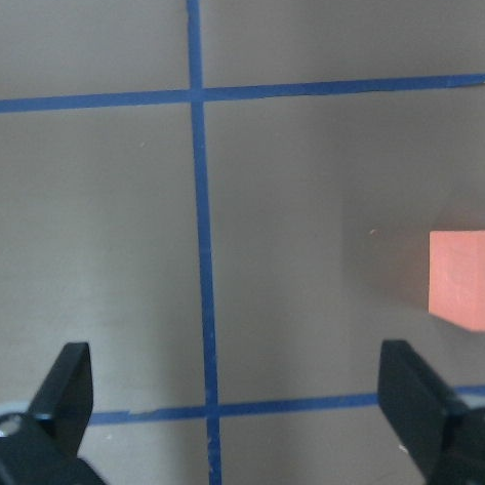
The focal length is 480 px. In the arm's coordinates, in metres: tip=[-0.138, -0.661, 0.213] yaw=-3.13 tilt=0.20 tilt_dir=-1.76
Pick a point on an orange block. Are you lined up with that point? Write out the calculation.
Orange block: pixel (475, 264)
Where the gripper would land: (211, 284)
Offset right in the picture ≈ 0.173 m
Offset up in the picture ≈ 0.016 m
Picture right, in the arm's axes = (cos(yaw), sin(yaw)) = (cos(-3.13), sin(-3.13)) = (-1.000, -0.012)
Picture up, in the arm's axes = (-sin(yaw), cos(yaw)) = (0.012, -1.000)
Move = offset right · picture right + offset up · picture up = 0.173 · (-1.000, -0.012) + 0.016 · (0.012, -1.000) = (-0.173, -0.018) m
New position = tip + move = (-0.138, -0.661) + (-0.173, -0.018) = (-0.311, -0.679) m
Distance to move = √((-0.173)² + (-0.018)²) = 0.174 m
Lined up (within 0.02 m)? 0.174 ≥ 0.02, so no
